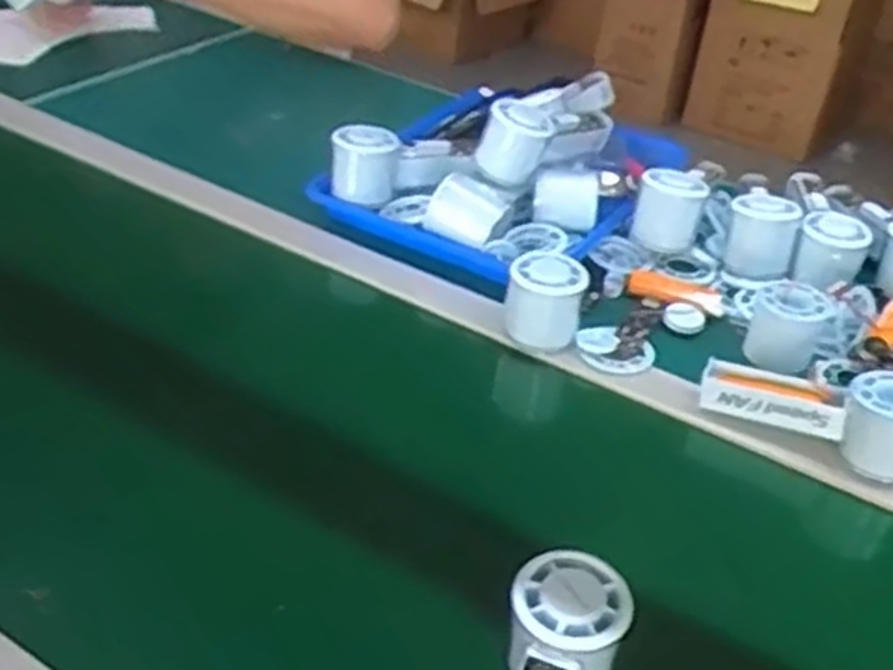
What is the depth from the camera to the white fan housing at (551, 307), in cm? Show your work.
Edges: (546, 250), (546, 352)
True size across the view ≈ 7.6 cm
Size in the image = 352 - 250 = 102 px
Focal length ≈ 1040 px
Distance from the camera = focal length · true size / size in the image = 1040 · 7.6 / 102 = 77.5 cm
